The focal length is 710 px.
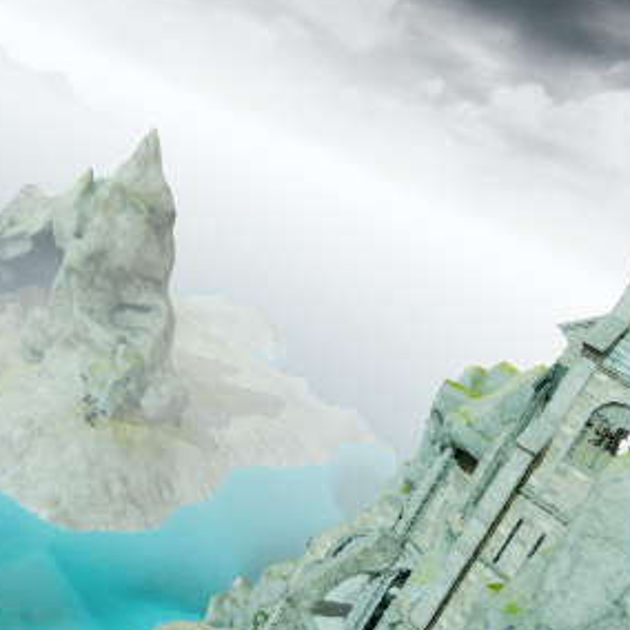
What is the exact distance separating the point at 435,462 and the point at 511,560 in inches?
510

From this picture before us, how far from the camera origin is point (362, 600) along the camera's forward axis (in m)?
42.9

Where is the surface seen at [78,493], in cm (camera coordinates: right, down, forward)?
(-2239, 1675, 6373)

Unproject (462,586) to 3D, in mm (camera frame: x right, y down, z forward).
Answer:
(5792, 11636, 33111)

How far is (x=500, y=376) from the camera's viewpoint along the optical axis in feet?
147

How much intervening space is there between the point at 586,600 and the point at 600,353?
19.4 m

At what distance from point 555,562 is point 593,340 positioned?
18.8m

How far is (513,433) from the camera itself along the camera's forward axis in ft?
109

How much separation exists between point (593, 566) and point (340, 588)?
36.6 metres

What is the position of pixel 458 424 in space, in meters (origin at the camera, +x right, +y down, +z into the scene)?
(6.70, 5.56, 39.03)

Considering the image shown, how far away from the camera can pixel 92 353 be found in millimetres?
73378

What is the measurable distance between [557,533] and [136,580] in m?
45.4

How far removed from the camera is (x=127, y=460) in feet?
229

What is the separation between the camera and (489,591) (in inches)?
589

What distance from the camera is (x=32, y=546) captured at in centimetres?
5895

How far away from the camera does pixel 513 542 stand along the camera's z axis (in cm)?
3221

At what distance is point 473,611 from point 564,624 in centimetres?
258

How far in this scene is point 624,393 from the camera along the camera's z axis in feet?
100
